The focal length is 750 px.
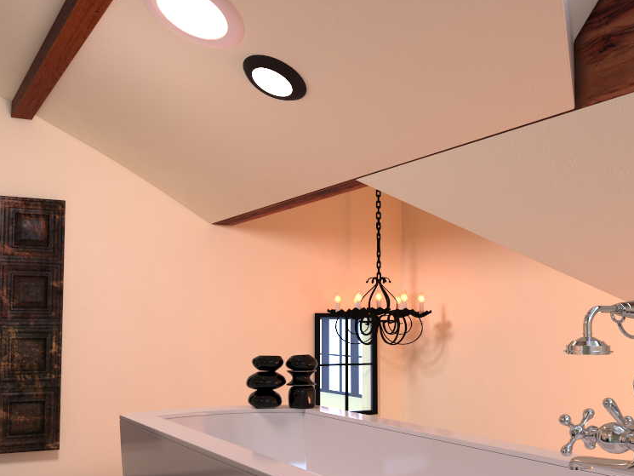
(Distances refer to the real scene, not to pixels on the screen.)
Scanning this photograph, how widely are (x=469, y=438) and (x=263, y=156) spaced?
1572 millimetres

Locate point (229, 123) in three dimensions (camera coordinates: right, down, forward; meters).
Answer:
(-0.36, -0.46, 3.09)

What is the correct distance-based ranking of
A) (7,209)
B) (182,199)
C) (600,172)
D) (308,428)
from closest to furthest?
(600,172), (308,428), (7,209), (182,199)

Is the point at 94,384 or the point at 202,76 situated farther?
the point at 94,384

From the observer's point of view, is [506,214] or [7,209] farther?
[7,209]

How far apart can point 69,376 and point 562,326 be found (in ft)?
8.27

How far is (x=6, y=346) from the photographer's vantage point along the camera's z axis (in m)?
3.64

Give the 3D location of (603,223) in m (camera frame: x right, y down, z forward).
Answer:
(0.83, -0.04, 2.26)

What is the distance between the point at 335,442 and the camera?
104 inches

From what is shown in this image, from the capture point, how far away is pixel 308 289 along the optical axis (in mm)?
4594

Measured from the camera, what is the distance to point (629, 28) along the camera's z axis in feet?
6.54

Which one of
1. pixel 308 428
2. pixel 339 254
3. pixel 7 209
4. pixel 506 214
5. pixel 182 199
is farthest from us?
pixel 339 254

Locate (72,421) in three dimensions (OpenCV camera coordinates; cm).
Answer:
(-127, 95, 382)

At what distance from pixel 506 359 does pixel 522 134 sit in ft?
6.89

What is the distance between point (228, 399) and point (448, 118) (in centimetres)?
245

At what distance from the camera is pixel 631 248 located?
2.24m

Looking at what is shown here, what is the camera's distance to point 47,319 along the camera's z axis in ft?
12.3

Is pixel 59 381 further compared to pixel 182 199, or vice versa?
pixel 182 199

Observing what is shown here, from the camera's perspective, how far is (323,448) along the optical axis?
2718mm

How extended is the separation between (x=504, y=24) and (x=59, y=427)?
2917 mm

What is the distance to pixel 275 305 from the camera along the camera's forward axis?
4467 mm

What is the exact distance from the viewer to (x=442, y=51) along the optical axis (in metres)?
2.14

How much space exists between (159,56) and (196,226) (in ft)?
5.18
